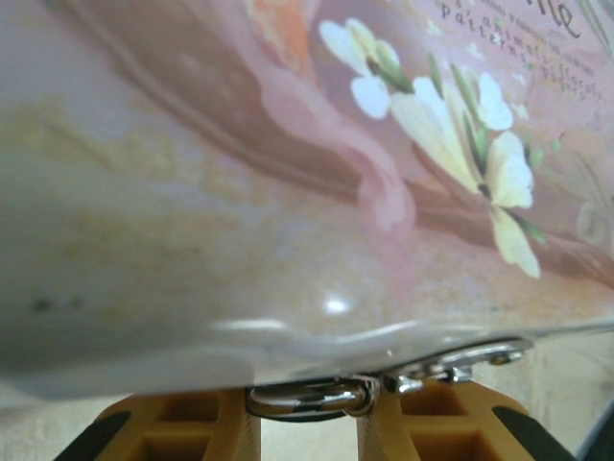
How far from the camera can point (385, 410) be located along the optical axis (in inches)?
2.45

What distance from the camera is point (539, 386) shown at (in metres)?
0.268

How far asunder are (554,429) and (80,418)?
312 mm

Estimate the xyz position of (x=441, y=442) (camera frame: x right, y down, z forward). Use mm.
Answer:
(21, 32, 56)

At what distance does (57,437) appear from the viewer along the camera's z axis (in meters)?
0.116

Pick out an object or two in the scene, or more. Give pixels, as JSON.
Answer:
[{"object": "pink illustrated tin", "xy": [289, 192]}]

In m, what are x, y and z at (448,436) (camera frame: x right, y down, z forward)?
(0.022, 0.032, 0.056)

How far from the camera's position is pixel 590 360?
314mm

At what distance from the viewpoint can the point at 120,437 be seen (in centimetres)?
5.6

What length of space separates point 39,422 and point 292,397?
0.097 m

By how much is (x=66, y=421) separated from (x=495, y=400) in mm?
125

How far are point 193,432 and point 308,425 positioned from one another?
0.389 ft

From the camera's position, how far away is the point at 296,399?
0.066 m

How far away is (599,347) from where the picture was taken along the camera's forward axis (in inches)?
12.75

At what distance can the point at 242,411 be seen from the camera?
64 mm
